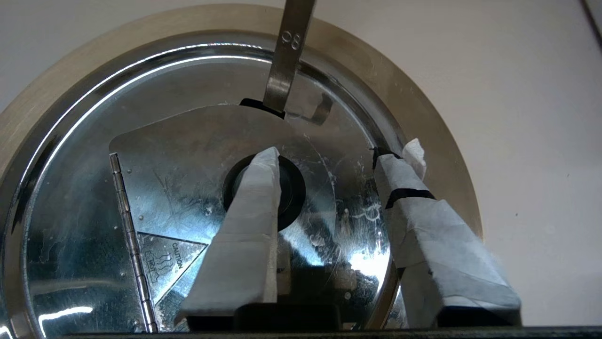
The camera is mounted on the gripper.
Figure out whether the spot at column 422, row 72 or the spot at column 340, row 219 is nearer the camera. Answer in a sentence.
The spot at column 340, row 219 is closer to the camera.
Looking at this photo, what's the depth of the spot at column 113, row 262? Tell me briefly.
Around 161 millimetres.
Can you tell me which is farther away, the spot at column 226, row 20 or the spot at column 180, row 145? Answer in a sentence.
The spot at column 226, row 20 lies farther out.
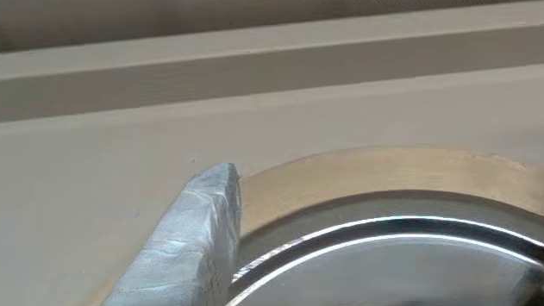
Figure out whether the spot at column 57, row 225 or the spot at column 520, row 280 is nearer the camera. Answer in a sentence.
The spot at column 520, row 280 is closer to the camera.
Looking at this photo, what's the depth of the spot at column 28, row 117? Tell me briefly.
Around 276 millimetres.
